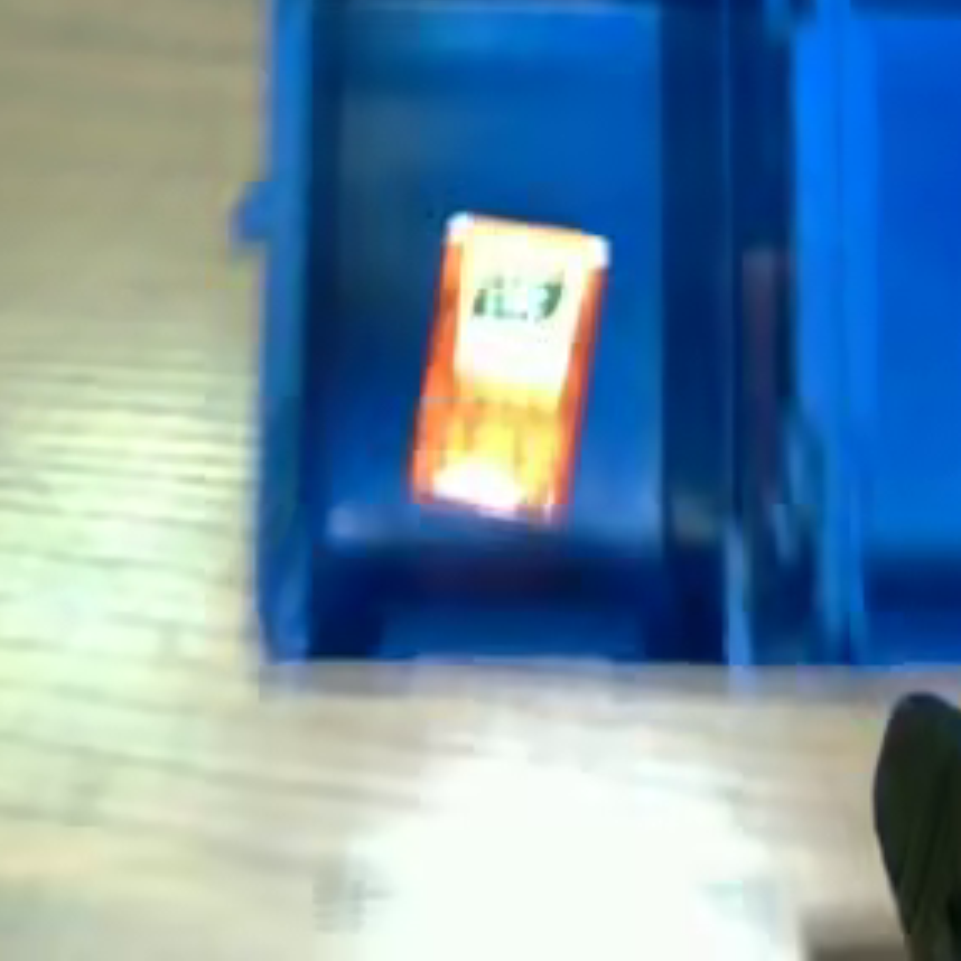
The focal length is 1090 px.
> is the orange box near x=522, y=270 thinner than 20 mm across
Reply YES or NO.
NO
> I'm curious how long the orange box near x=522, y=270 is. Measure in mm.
57
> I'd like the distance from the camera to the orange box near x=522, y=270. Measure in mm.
215
